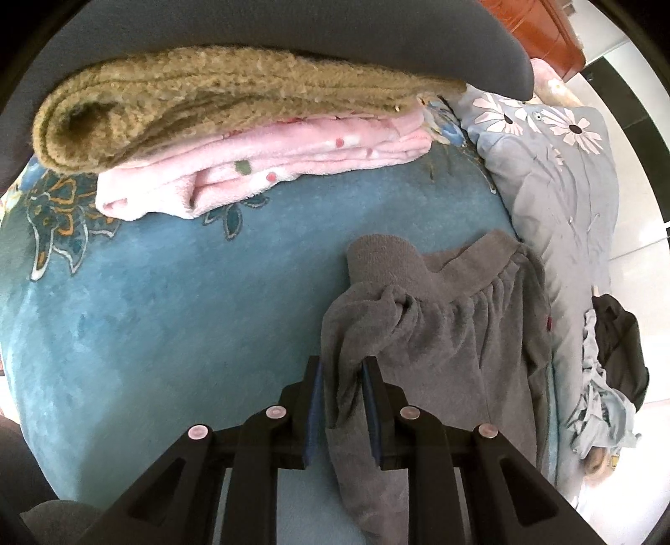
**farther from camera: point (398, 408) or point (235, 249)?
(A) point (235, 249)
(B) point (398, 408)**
A

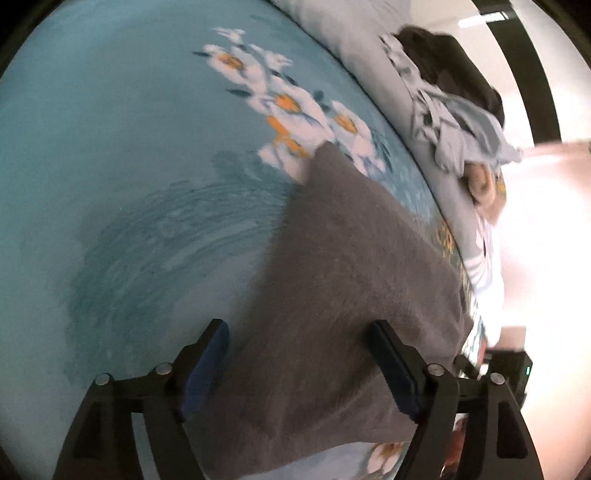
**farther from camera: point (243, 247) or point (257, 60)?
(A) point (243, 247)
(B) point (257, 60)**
B

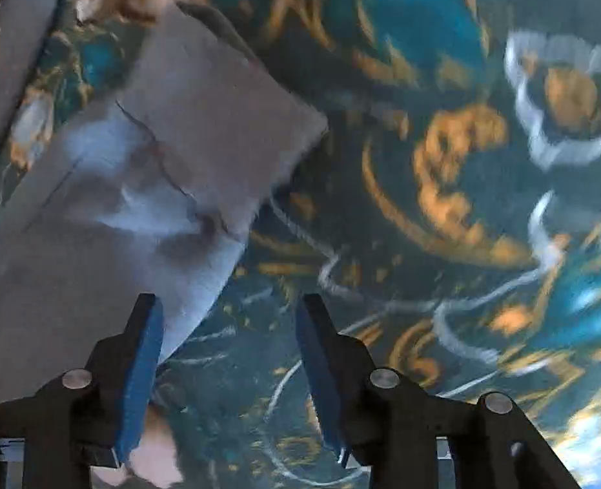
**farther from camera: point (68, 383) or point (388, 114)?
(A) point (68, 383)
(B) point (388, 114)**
B

